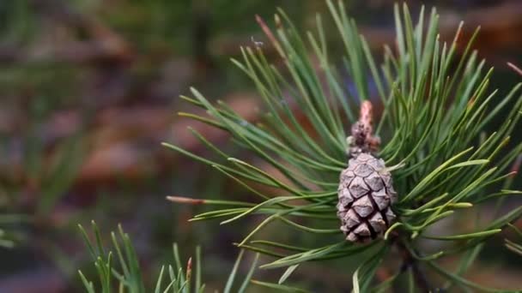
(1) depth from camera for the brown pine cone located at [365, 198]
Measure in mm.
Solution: approx. 540 mm
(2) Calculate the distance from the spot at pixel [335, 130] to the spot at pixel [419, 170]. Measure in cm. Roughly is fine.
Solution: approx. 5 cm
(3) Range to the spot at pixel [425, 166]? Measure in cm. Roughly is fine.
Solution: approx. 56 cm
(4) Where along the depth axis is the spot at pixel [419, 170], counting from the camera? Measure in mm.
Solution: approx. 570 mm
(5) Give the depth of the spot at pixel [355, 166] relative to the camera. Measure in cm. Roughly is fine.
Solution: approx. 55 cm
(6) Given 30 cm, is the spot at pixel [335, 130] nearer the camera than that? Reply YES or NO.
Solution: NO
